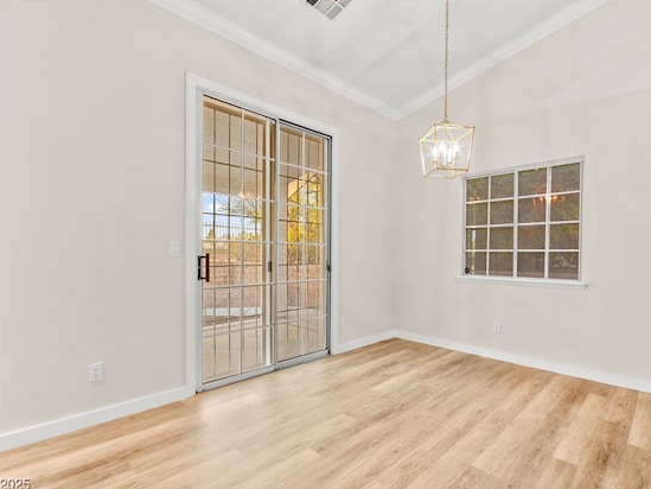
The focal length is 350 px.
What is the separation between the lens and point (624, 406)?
8.75ft

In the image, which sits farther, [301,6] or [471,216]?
[471,216]

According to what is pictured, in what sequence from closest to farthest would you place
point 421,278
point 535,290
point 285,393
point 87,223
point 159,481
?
1. point 159,481
2. point 87,223
3. point 285,393
4. point 535,290
5. point 421,278

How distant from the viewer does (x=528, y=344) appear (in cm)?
367

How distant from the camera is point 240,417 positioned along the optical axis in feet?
8.42

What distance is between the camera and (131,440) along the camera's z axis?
7.42ft

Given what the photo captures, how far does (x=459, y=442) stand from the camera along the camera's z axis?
7.21ft

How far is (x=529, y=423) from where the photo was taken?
7.95 ft

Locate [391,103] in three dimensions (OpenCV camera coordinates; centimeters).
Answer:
(92, -193, 472)

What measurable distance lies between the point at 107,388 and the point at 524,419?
3.02 m

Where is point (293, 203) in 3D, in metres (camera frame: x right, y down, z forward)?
(-0.34, -0.44, 3.80)

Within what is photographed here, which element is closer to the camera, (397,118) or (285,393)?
(285,393)

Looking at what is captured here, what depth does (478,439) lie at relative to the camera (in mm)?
2221

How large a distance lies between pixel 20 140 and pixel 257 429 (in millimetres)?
2373

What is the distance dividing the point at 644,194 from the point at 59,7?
15.7ft

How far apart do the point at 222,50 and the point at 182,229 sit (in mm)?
1643

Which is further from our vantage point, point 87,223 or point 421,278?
point 421,278

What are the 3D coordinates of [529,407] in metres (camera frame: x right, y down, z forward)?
(1.62, 1.30, 2.67)

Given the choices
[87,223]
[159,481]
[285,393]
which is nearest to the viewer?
[159,481]

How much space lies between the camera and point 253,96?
3359 millimetres

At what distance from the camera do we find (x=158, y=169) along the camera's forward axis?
9.16 ft

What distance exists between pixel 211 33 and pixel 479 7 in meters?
2.51

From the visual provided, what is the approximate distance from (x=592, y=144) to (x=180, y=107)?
3815 mm
